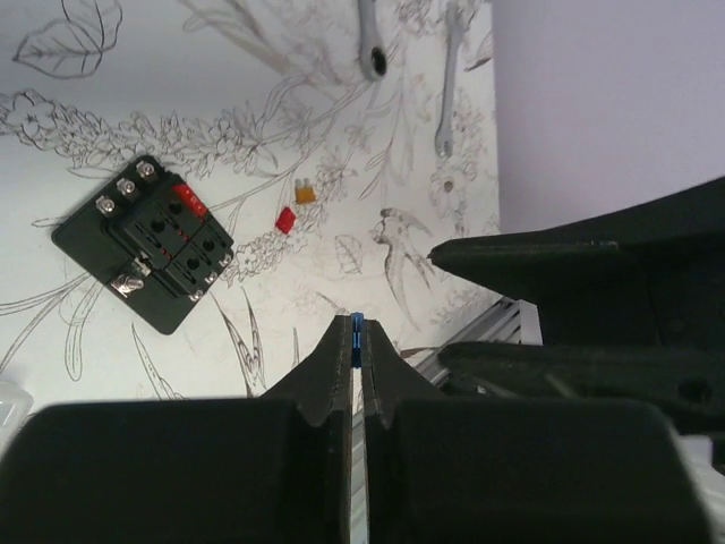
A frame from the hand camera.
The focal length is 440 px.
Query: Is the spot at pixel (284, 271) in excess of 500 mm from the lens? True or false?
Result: false
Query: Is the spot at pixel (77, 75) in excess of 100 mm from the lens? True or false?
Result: true
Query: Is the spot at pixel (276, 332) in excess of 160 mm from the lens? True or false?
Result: true
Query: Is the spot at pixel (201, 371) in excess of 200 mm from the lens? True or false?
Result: true
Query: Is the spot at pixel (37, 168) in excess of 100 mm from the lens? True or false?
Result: true
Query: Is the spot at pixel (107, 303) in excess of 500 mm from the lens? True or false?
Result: false
